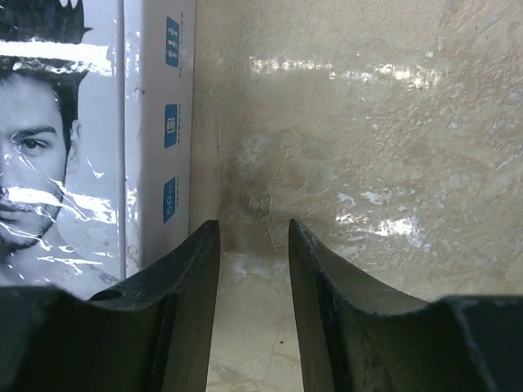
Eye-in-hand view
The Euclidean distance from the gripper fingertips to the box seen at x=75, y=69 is 0.086 m.
